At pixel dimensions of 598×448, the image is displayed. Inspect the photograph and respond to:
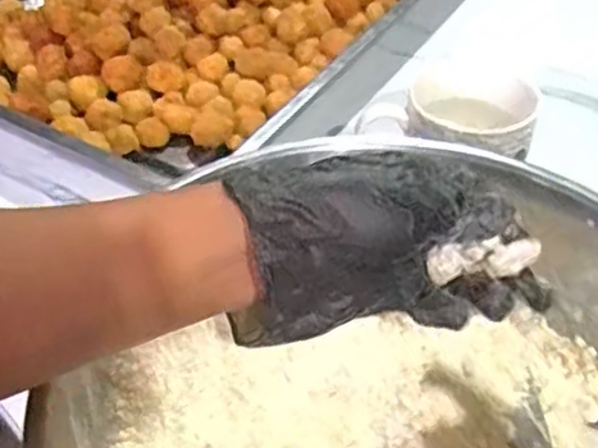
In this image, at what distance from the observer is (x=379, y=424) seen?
41.4 cm

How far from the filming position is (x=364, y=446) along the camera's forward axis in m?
0.410

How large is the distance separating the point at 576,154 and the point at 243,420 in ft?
1.264

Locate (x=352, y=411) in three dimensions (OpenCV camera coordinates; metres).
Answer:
(0.027, 0.096, 0.413)

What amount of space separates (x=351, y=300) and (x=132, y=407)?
0.133 metres

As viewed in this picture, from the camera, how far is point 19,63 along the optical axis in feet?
2.388

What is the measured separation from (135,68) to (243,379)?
0.361 meters

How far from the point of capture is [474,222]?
36.5 centimetres

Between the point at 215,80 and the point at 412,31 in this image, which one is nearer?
the point at 215,80

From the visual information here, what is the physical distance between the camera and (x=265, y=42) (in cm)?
72.3

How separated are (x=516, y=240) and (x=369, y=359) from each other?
9.9 centimetres

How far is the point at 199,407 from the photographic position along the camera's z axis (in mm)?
390

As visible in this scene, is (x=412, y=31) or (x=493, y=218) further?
(x=412, y=31)

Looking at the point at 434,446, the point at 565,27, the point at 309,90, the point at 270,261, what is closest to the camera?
the point at 270,261

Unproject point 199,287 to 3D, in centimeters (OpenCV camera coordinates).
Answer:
(-4.0, 2.5, 31.7)

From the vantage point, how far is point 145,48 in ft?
2.222

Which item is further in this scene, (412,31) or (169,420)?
(412,31)

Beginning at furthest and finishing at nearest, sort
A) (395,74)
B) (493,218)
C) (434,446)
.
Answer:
(395,74) > (434,446) > (493,218)

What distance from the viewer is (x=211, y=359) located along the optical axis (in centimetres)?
39.9

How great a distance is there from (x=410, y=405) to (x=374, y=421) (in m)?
0.020

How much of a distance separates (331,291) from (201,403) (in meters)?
0.100

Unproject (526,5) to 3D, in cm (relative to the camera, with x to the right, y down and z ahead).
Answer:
(23.0, -22.3, 83.5)

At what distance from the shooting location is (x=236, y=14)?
71.4cm
